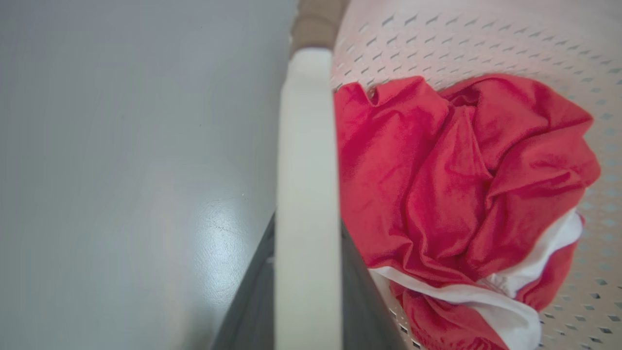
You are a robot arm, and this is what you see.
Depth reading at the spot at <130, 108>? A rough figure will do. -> 24 cm
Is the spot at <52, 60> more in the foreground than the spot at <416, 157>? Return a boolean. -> False
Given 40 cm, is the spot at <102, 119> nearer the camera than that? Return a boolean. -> True
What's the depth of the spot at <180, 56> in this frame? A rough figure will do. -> 25 cm
